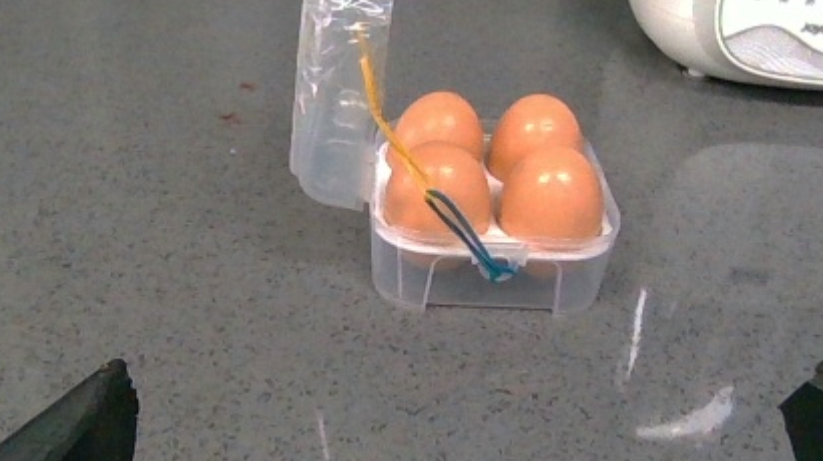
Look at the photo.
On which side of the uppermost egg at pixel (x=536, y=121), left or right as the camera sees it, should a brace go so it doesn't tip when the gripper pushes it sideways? right
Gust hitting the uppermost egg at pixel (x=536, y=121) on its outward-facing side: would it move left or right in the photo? left
